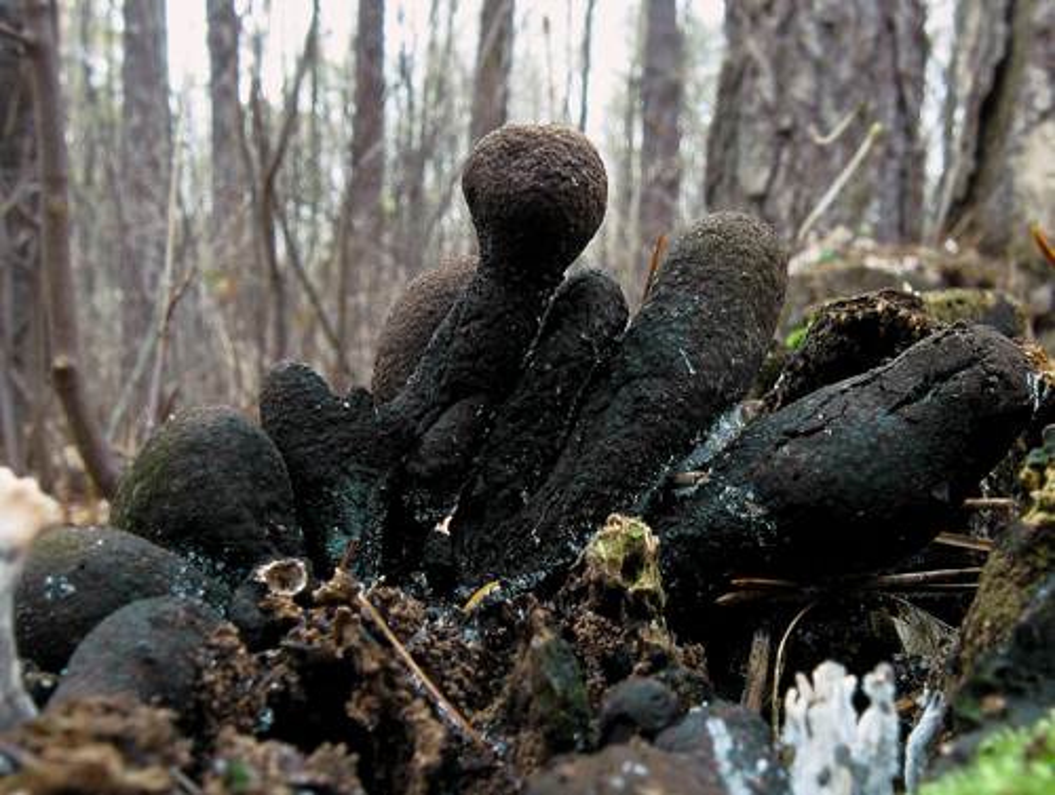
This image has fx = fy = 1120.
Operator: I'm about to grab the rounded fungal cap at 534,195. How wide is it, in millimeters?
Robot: approximately 20 millimeters
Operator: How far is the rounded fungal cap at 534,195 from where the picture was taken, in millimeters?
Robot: approximately 149 millimeters
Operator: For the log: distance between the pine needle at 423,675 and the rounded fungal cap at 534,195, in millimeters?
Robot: approximately 64 millimeters
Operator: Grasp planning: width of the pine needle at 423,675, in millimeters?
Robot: approximately 1 millimeter
